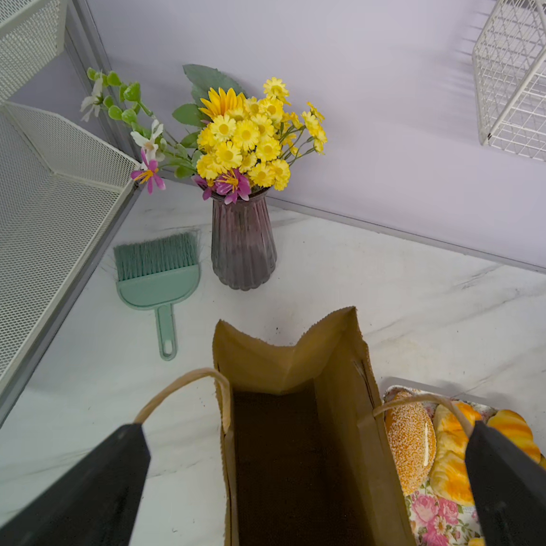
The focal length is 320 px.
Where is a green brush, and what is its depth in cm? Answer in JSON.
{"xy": [156, 266], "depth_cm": 51.4}
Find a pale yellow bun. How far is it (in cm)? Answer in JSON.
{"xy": [410, 431], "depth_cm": 40.8}
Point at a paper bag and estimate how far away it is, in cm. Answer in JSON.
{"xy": [312, 483], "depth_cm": 39.8}
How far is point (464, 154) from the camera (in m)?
0.488
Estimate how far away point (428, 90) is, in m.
0.423
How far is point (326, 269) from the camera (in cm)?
56.7
